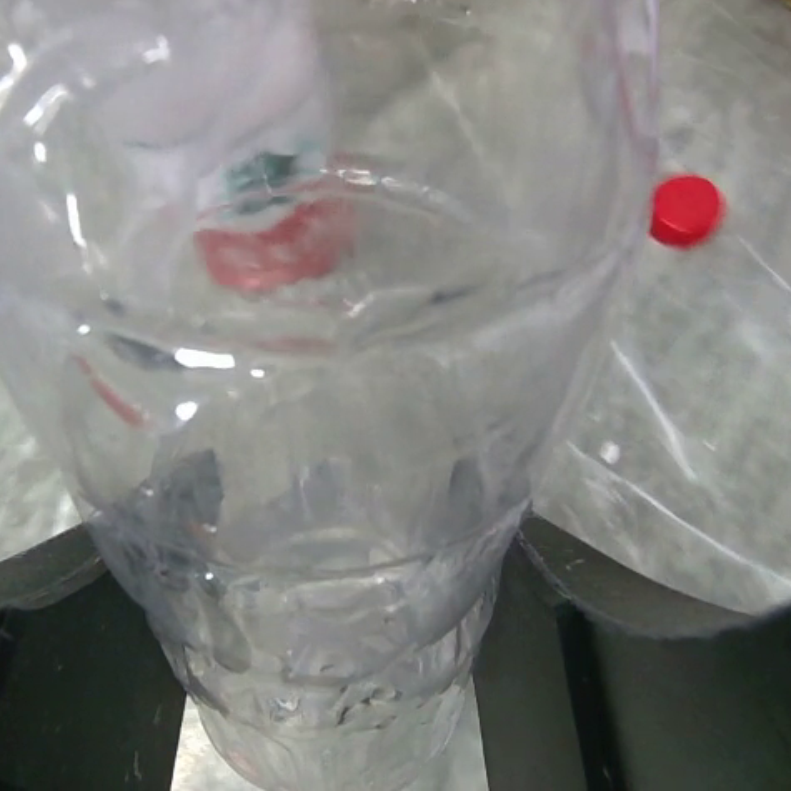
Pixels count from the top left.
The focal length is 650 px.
How wide is the red cap at x=690, y=203 from the gripper's point of view in millimetres? Number only.
29
please estimate depth for the red cap at x=690, y=203
In millimetres, please. Number only.
278
